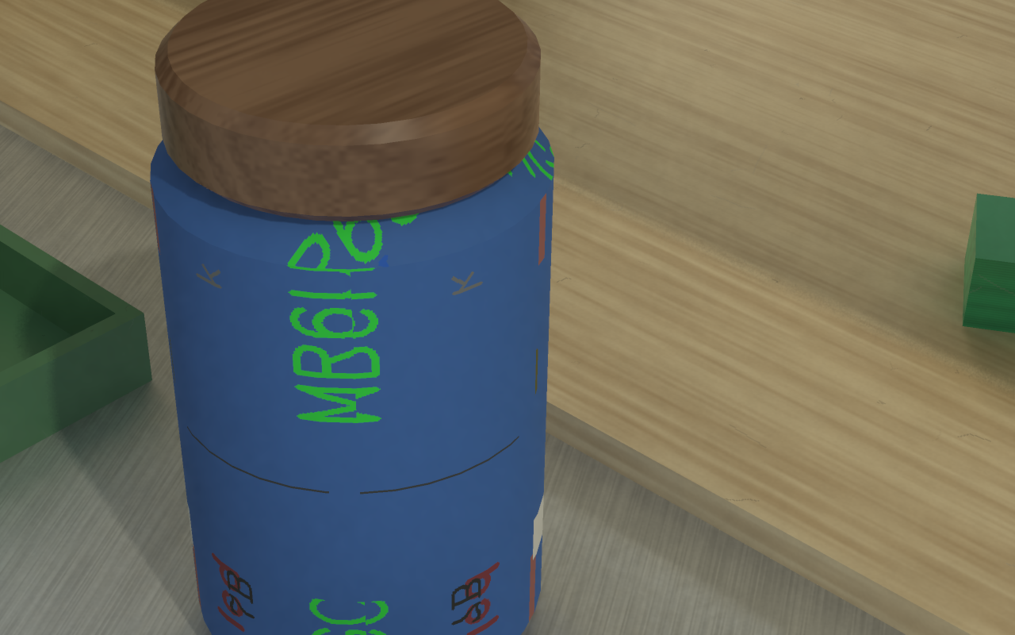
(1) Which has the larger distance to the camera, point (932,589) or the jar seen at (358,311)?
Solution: Point (932,589).
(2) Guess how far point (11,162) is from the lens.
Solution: 17.8 inches.
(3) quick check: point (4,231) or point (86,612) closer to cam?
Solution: Point (86,612).
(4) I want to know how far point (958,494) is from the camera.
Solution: 13.2 inches.
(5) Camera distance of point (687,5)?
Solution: 20.3 inches.
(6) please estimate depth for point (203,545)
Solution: 11.5 inches.
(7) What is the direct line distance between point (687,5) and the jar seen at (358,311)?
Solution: 11.4 inches.
